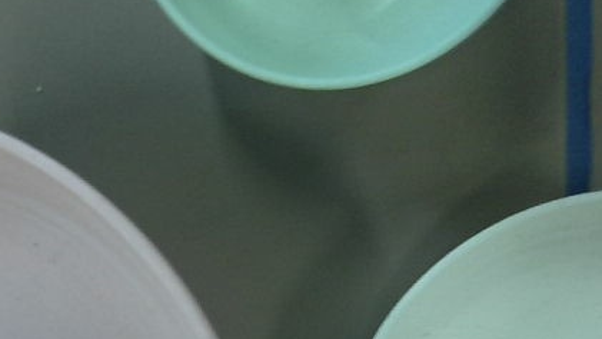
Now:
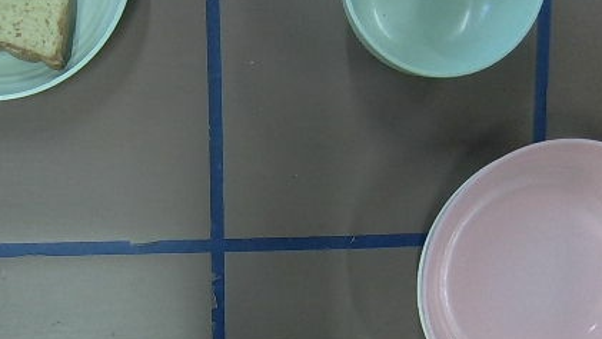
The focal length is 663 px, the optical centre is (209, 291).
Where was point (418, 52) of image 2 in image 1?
[322, 41]
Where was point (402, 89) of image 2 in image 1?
[310, 110]
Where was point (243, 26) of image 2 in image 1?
[20, 31]
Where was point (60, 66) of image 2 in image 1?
out of view
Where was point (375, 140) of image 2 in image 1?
[269, 206]
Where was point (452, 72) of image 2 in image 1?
[364, 76]
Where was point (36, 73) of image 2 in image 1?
out of view
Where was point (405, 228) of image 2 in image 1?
out of view
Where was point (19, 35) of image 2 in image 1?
out of view
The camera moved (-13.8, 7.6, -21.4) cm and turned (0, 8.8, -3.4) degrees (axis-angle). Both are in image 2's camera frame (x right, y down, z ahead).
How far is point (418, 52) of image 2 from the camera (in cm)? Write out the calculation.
Match in image 1: (322, 41)
Lens distortion: small
With the camera's turn undone = (322, 41) rotated by (0, -8.8, 3.4) degrees = (233, 49)
Parallax in x = 233 - 418 = -185 px
Pixels from centre = 233 - 209 = 24 px
Depth = (focal length * move right - pixels from centre * move ahead) / parallax = (663 * (-13.8) - 24 * (-21.4)) / (-185) = (-9149.4 - (-513.6)) / (-185) = -8635.8 / (-185) = 46.7 cm
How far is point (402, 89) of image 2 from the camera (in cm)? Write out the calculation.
Match in image 1: (310, 110)
Lens distortion: small
With the camera's turn undone = (310, 110) rotated by (0, -8.8, 3.4) degrees = (218, 116)
Parallax in x = 218 - 402 = -184 px
Pixels from centre = 218 - 209 = 9 px
Depth = (focal length * move right - pixels from centre * move ahead) / parallax = (663 * (-13.8) - 9 * (-21.4)) / (-184) = (-9149.4 - (-192.6)) / (-184) = -8956.8 / (-184) = 48.7 cm
